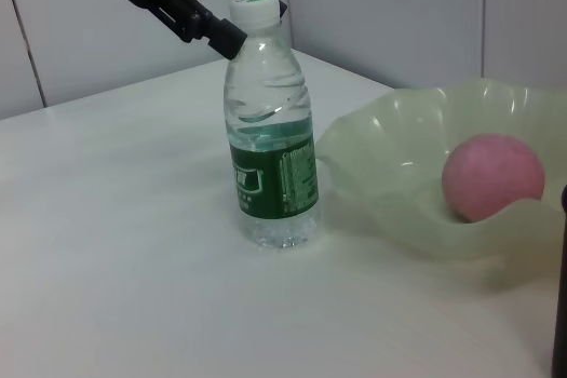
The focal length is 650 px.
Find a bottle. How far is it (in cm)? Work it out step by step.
Location: (268, 111)
Opposite edges: (227, 124), (311, 116)
Span in pixels = sqrt((311 - 227)**2 + (124 - 116)**2) = 84 px
Physical span ~ 5.8 cm
Depth = focal length * physical span / span in pixels = 650 * 5.8 / 84 = 44.9 cm
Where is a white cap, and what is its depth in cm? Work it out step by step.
Location: (256, 10)
Opposite edges: (231, 16), (279, 6)
Span in pixels = sqrt((279 - 231)**2 + (16 - 6)**2) = 49 px
Physical span ~ 3.1 cm
Depth = focal length * physical span / span in pixels = 650 * 3.1 / 49 = 41.1 cm
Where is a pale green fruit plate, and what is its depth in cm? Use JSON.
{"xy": [386, 152], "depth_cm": 54.0}
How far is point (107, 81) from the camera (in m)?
0.88
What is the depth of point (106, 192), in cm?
60.3
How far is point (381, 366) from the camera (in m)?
0.36
